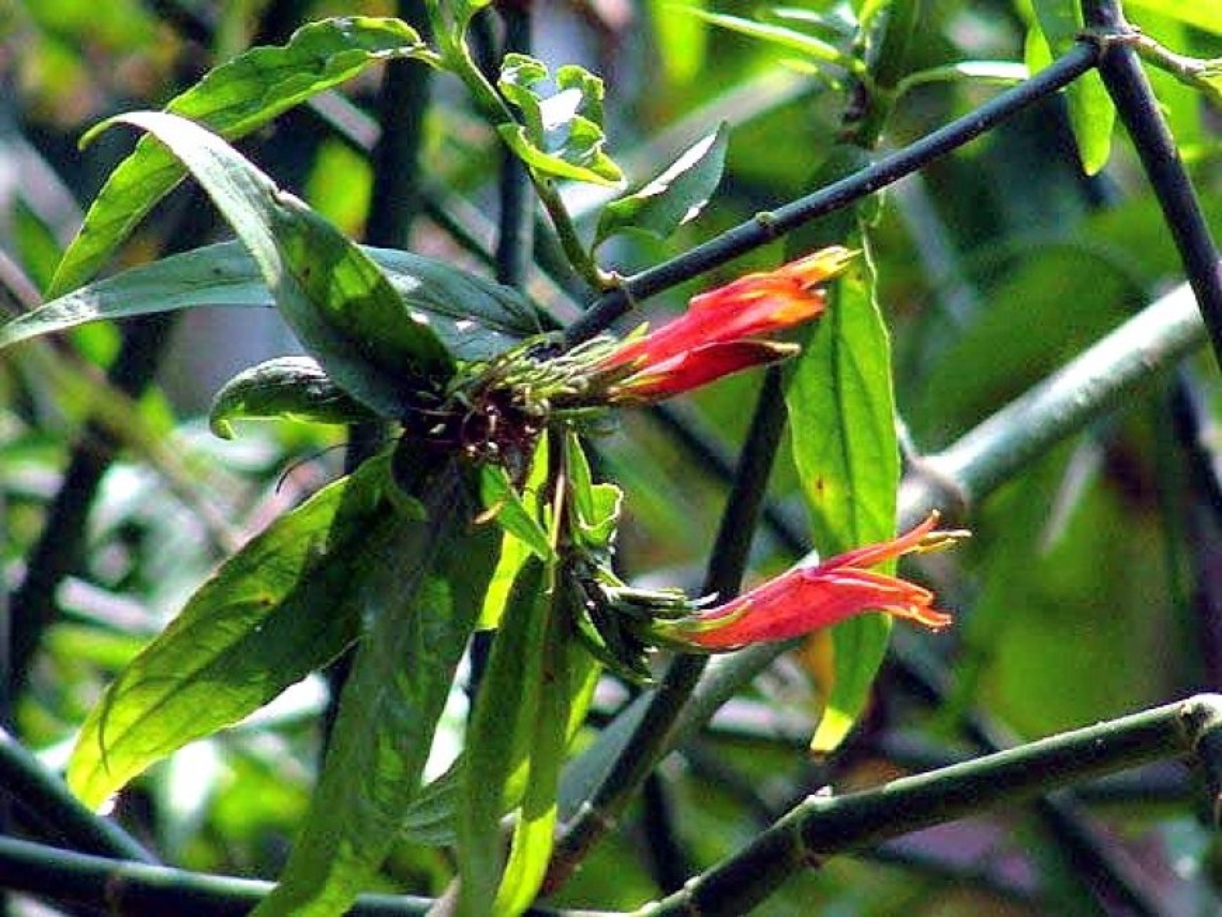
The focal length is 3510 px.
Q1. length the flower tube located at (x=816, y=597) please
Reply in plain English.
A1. Probably 3 cm.

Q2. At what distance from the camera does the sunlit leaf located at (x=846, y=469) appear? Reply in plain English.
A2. About 44 cm.

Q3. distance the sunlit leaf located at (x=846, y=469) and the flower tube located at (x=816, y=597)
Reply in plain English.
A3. I get 7 cm.

